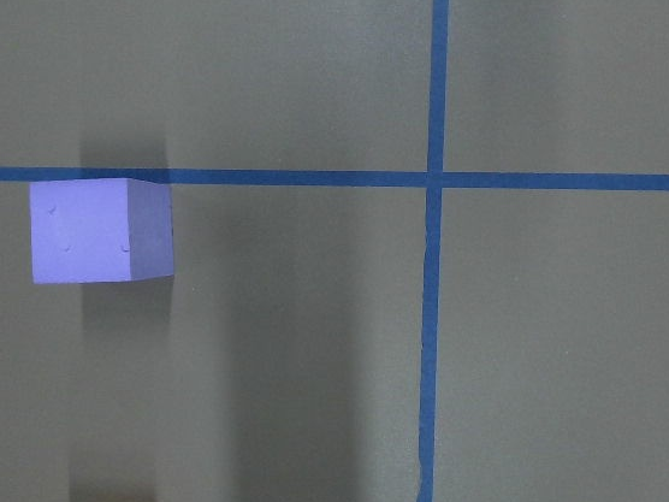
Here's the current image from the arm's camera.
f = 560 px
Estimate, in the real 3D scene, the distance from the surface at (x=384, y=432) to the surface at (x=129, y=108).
A straight line from the surface at (x=384, y=432) to the surface at (x=129, y=108) would be 11.0 inches long.

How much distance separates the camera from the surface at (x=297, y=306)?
Relative to the camera, the surface at (x=297, y=306) sits at a depth of 14.6 inches.

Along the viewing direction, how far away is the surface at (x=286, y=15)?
The photo places the surface at (x=286, y=15) at a depth of 14.5 inches.

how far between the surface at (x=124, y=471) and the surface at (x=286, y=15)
The surface at (x=124, y=471) and the surface at (x=286, y=15) are 13.0 inches apart.

